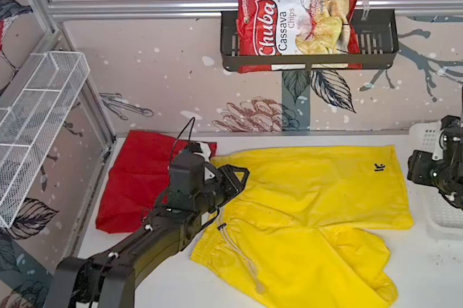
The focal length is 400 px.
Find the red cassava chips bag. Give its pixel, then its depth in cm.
(271, 23), 91.0 cm
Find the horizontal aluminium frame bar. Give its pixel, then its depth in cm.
(450, 7), 96.7 cm
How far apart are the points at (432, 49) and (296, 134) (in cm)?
47.0
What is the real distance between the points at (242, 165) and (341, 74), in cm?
38.7
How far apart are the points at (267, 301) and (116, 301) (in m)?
0.458
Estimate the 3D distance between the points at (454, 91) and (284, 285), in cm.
76.8
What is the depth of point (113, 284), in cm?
47.0
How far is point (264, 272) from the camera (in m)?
0.930
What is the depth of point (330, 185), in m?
1.091
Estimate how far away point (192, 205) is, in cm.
72.4
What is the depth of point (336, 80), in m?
1.177
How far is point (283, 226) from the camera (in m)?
1.004
